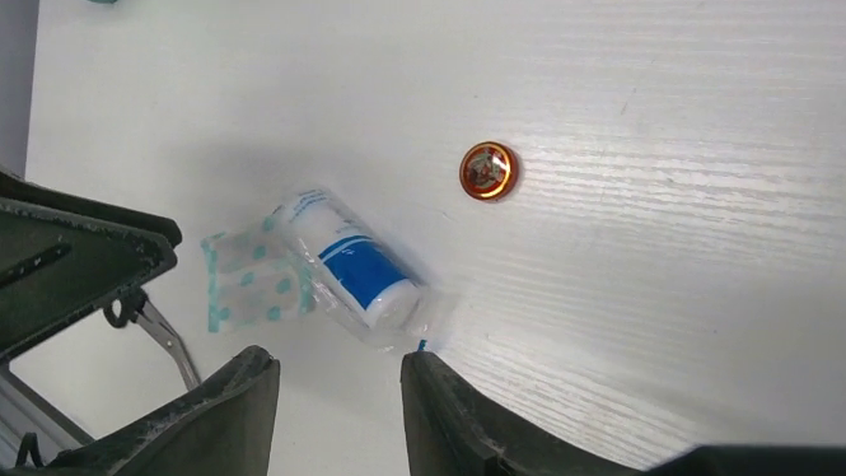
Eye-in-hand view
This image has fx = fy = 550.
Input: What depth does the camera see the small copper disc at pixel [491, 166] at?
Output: ~24.1 centimeters
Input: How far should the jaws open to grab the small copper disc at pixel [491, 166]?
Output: ~2.5 centimeters
